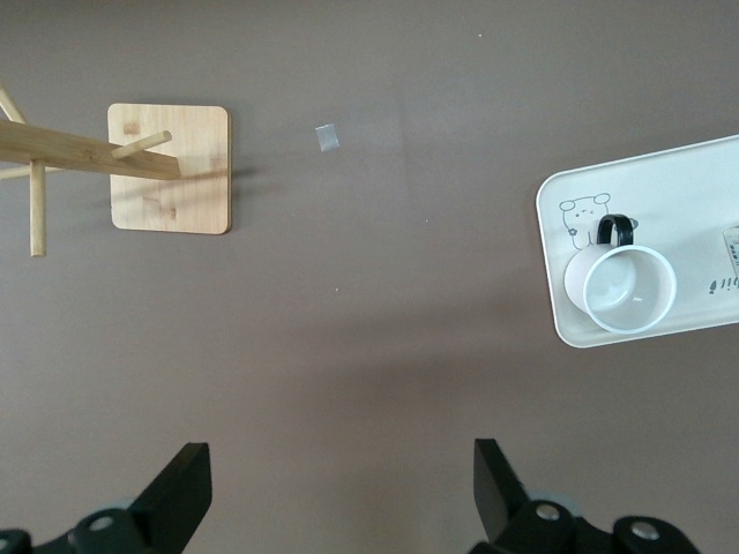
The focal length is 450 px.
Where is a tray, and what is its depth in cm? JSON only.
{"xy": [678, 193], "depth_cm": 53.3}
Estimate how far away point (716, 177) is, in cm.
52.6
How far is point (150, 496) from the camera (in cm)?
11.7
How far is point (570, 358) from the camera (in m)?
0.575
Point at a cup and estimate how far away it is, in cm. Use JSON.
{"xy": [621, 283], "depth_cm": 55.4}
